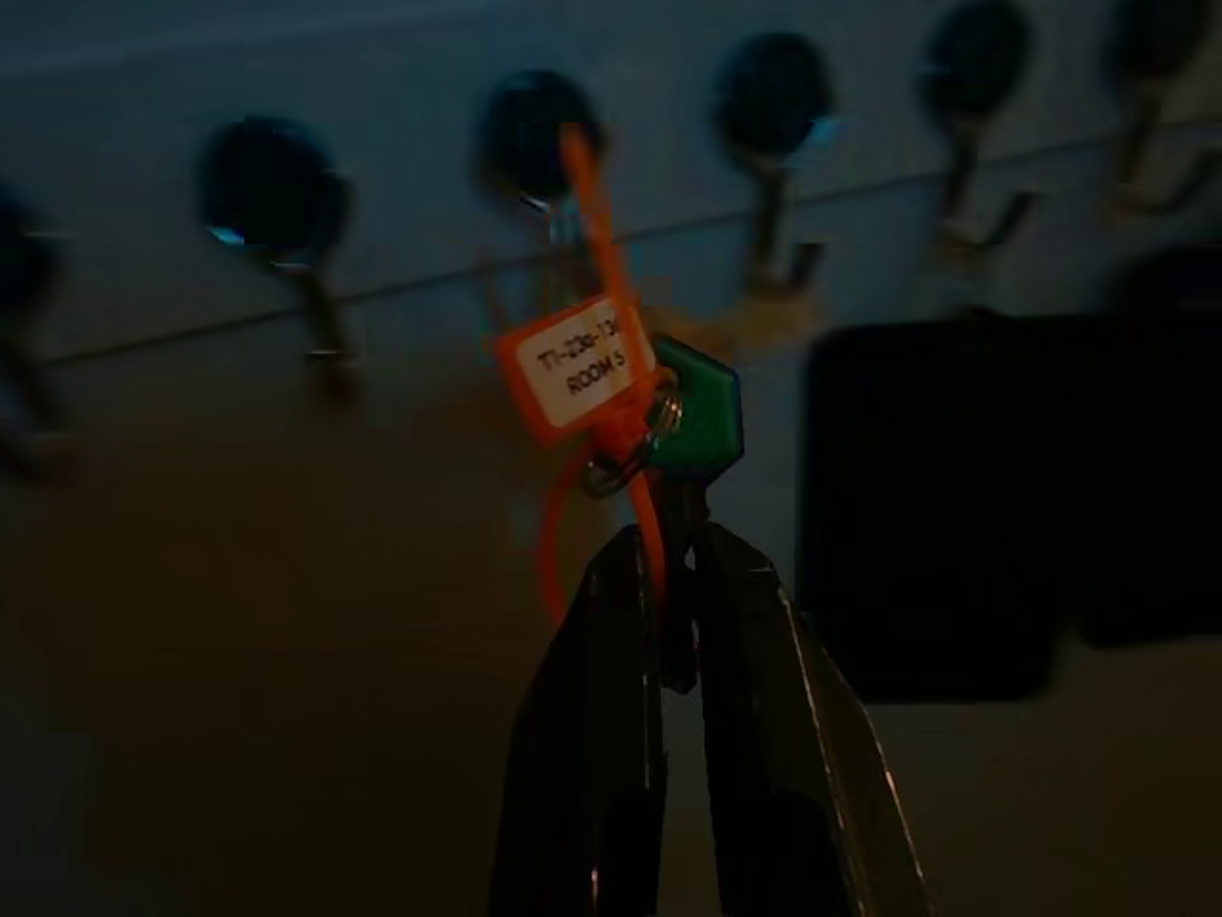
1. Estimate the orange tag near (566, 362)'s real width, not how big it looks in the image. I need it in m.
Roughly 0.013 m.
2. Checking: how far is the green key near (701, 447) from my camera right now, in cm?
Roughly 10.3 cm.
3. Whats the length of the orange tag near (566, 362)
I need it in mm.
Roughly 19 mm.
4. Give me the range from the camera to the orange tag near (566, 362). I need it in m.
Roughly 0.095 m.
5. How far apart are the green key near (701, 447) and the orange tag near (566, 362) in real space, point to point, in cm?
Roughly 2.2 cm.
